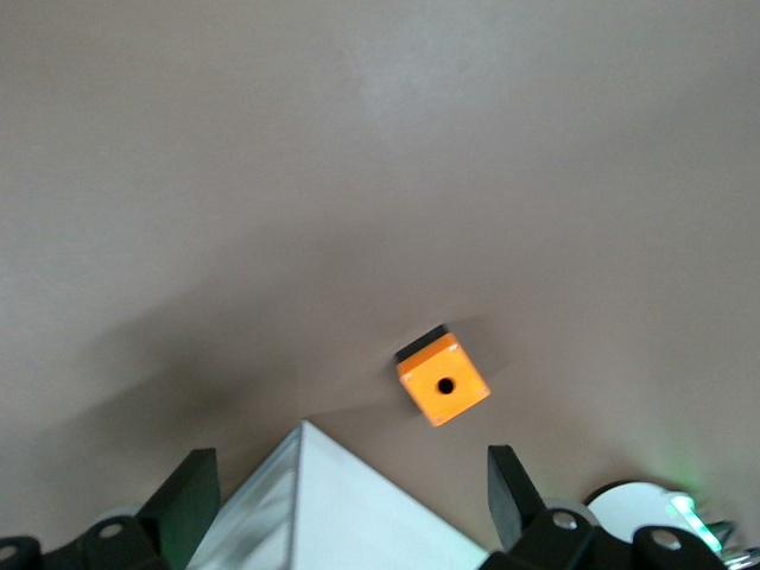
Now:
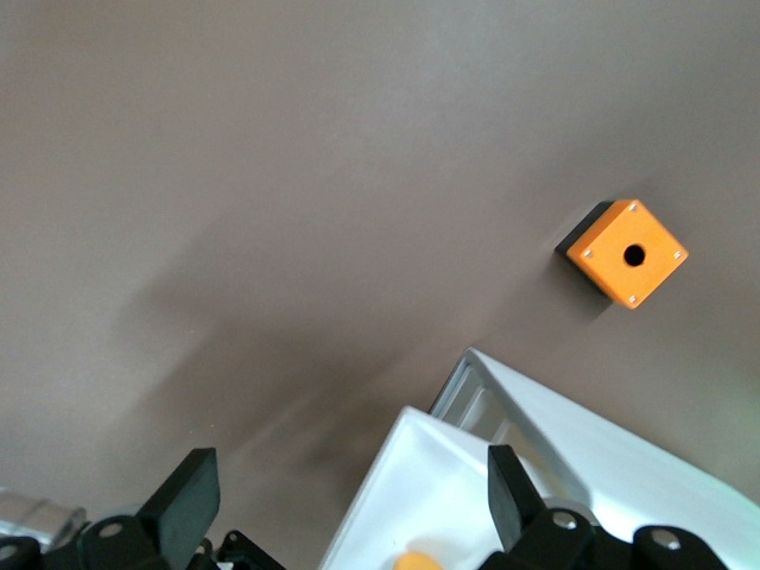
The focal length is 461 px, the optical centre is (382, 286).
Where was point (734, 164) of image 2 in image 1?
[557, 317]
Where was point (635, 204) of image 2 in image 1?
[456, 346]
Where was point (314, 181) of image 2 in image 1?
[189, 252]
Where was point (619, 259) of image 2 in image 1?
[433, 386]
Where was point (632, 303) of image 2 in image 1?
[436, 421]
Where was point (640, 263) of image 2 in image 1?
[450, 392]
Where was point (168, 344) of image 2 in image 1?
[23, 365]
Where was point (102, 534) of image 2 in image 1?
on the gripper
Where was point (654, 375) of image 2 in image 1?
[457, 468]
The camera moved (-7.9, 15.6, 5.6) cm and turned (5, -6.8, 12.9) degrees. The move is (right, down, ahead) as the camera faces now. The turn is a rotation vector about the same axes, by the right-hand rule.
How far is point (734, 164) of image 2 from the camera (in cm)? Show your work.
Match in image 1: (557, 317)
Lens distortion: small
With the camera's turn undone = (557, 317) rotated by (-5, 6.8, -12.9) degrees = (631, 311)
Parallax in y = 311 − 164 = 147 px
Pixels from centre = 311 − 286 = 25 px
Depth = (focal length × move down − pixels from centre × move ahead) ÷ parallax = (461 × 15.6 − 25 × 5.6) ÷ 147 = (7191.6 − 140) ÷ 147 = 7051.6 ÷ 147 = 48.0 cm
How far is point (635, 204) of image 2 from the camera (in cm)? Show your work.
Match in image 1: (456, 346)
Lens distortion: small
With the camera's turn undone = (456, 346) rotated by (-5, 6.8, -12.9) degrees = (531, 364)
Parallax in y = 364 − 204 = 160 px
Pixels from centre = 364 − 286 = 78 px
Depth = (focal length × move down − pixels from centre × move ahead) ÷ parallax = (461 × 15.6 − 78 × 5.6) ÷ 160 = (7191.6 − 436.8) ÷ 160 = 6754.8 ÷ 160 = 42.2 cm
